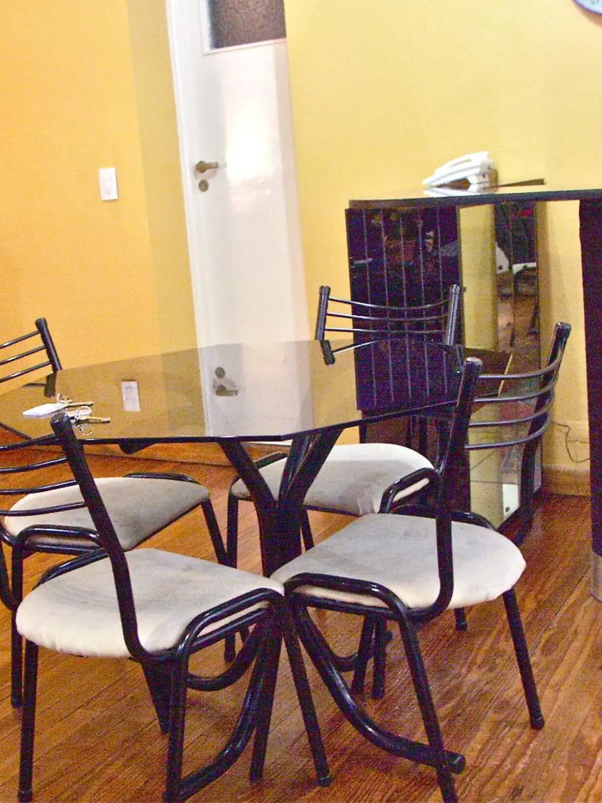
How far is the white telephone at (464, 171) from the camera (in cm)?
318.4
